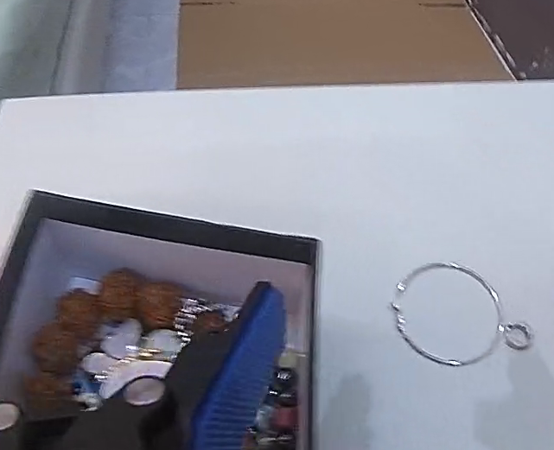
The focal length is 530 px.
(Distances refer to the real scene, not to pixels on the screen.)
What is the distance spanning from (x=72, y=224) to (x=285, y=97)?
6.15 inches

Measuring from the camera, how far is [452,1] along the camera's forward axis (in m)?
1.174

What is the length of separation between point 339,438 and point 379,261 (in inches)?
3.39

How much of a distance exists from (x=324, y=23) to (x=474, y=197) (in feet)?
2.981

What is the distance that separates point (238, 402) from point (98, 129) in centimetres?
21.6

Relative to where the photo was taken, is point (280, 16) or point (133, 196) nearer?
point (133, 196)

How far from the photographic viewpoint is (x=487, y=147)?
0.942ft

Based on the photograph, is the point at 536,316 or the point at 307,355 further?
the point at 536,316

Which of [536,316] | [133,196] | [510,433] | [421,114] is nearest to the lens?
[510,433]

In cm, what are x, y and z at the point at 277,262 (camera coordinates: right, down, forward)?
(0.0, 1.3, 18.2)

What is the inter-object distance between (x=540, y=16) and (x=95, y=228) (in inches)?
39.85

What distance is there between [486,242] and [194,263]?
0.147 meters

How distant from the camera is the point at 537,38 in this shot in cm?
92.7

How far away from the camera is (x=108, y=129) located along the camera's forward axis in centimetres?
27.4

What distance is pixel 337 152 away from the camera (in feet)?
0.913

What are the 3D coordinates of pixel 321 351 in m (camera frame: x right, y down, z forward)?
(0.017, 0.053, 0.219)

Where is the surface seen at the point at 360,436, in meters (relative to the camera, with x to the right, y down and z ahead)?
(0.029, 0.085, 0.198)

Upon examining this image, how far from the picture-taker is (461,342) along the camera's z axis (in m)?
0.223

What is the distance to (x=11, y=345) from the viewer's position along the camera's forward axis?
0.539 feet

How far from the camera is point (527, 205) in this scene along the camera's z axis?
10.45 inches

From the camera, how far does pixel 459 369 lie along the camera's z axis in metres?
0.215

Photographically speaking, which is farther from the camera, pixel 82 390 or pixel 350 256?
pixel 350 256

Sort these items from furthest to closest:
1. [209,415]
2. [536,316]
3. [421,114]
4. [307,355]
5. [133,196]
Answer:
[421,114]
[133,196]
[536,316]
[307,355]
[209,415]
